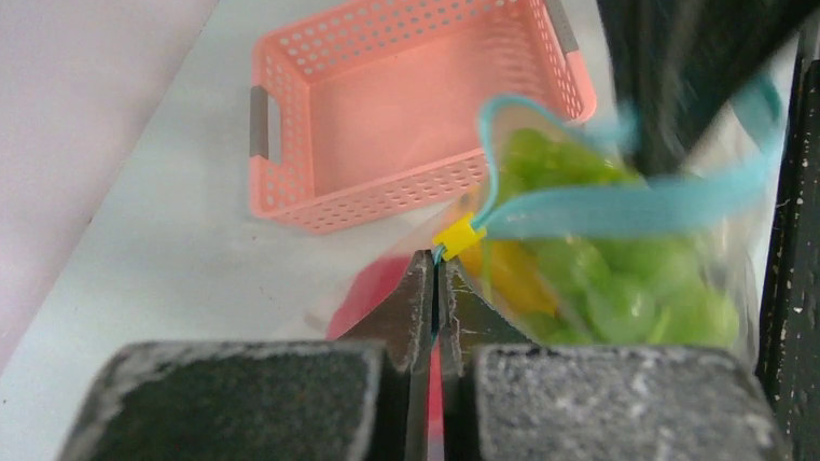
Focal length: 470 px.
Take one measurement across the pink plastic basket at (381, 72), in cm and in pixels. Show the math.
Real span: about 29.9 cm
Opposite edges: (251, 156), (572, 34)
Span in the image = sqrt((572 - 251)^2 + (156 - 34)^2) = 343 px
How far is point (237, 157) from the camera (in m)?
0.542
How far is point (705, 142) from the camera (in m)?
0.130
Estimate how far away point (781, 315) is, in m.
0.329
